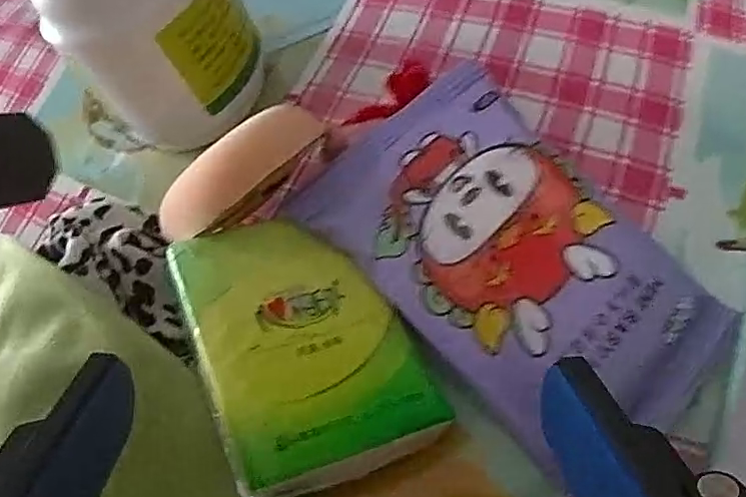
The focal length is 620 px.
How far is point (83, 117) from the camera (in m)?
0.237
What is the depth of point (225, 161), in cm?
14.4
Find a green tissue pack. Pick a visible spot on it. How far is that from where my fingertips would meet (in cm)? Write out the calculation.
Where the fingertips would meet: at (336, 362), depth ≈ 12.9 cm
Green tissue pack: at (322, 393), depth ≈ 12.3 cm
Ahead = object depth − fingertip depth = 12.3 − 12.9 = -0.6 cm
Right of the fingertips ≈ -0.3 cm
Down from the fingertips ≈ 0.5 cm
Distance = √(ahead² + right² + down²) = √((-0.6)² + (-0.3)² + 0.5²) = 0.8 cm
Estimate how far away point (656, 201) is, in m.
0.154
